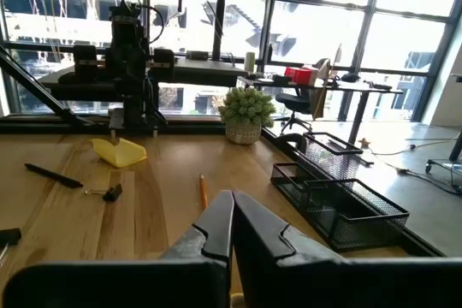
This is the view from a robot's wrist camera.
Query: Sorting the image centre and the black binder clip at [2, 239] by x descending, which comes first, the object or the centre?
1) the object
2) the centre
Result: 2)
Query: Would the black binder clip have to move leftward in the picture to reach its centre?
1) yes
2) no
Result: 2)
